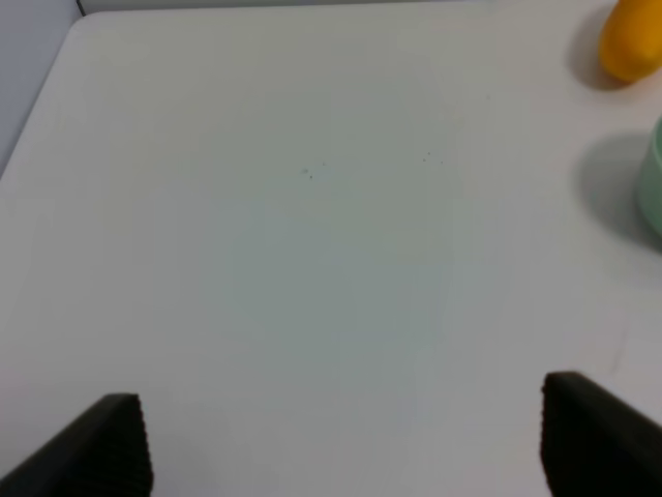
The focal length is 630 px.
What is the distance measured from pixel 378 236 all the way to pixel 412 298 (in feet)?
0.183

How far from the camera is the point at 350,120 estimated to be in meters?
0.515

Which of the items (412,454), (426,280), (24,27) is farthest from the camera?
(24,27)

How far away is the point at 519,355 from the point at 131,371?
23.2 centimetres

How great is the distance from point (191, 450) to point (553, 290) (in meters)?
0.244

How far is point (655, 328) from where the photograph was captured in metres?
0.392

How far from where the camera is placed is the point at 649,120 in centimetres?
51.5

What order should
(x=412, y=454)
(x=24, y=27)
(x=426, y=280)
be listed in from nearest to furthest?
(x=412, y=454), (x=426, y=280), (x=24, y=27)

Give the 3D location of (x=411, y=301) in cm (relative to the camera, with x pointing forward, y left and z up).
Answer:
(40.5, -5.2, -3.7)

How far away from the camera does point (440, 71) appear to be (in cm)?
55.5

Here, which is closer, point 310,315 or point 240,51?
point 310,315

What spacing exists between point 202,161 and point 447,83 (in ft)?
0.727

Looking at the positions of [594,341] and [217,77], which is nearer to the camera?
[594,341]

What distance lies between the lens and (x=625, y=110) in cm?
52.3

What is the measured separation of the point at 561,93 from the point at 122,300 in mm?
389

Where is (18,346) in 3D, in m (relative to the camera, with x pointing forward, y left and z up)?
(0.387, 0.190, -0.062)

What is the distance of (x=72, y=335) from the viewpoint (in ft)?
1.284

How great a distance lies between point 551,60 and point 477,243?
230 millimetres

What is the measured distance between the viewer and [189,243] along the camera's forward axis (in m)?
0.436

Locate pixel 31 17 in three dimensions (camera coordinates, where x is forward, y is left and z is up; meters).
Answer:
(0.526, 0.247, 0.189)

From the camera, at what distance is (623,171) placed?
0.478 metres

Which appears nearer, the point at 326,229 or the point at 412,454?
the point at 412,454

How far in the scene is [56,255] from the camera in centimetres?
43.1
